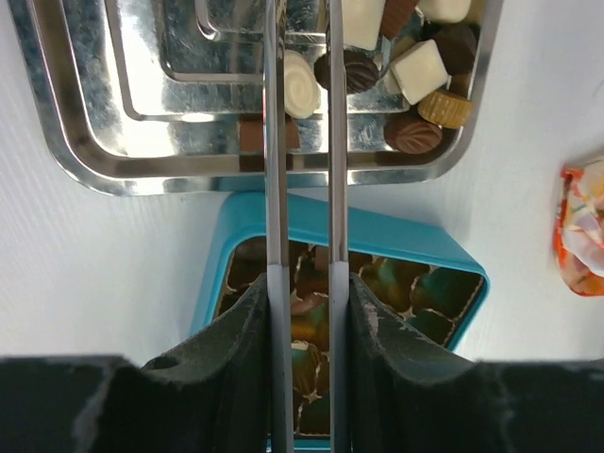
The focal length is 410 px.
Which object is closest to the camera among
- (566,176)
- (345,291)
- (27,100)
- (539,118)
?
(345,291)

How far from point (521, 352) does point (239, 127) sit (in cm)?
36.2

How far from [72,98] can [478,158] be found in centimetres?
26.1

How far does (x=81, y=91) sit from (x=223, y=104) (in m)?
0.07

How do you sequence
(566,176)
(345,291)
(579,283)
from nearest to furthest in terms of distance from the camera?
(345,291), (566,176), (579,283)

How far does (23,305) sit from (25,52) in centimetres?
16.7

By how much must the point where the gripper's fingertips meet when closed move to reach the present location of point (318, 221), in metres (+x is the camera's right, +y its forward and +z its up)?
(0.007, 0.099, 0.022)

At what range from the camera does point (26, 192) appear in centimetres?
24.5

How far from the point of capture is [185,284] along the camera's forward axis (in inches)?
11.62

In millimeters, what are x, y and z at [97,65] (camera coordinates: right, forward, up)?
(-109, 220, 86)

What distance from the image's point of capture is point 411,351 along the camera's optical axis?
0.08 m

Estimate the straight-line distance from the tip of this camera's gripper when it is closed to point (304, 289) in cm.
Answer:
11.6

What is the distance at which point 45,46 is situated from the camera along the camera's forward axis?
0.20 m

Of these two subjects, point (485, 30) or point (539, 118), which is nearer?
point (485, 30)

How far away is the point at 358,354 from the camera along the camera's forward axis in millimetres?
89

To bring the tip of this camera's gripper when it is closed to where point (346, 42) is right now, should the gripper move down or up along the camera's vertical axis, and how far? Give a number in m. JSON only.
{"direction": "up", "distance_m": 0.119}

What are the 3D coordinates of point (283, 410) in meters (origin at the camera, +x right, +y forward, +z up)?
(-0.005, 0.110, -0.050)

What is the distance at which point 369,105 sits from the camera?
256mm

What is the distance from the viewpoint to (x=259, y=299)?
0.11 metres

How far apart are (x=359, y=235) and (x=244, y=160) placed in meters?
0.08

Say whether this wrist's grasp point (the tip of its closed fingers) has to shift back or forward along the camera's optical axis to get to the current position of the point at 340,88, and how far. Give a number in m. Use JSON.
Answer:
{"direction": "back", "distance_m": 0.028}

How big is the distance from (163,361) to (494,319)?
37.3 cm

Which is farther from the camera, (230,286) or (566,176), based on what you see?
(566,176)

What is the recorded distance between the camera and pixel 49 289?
0.28 metres

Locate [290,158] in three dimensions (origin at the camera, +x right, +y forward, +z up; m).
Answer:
(-0.007, 0.260, 0.043)

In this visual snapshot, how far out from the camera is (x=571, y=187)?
11.91 inches

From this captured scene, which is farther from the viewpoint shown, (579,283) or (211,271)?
(579,283)
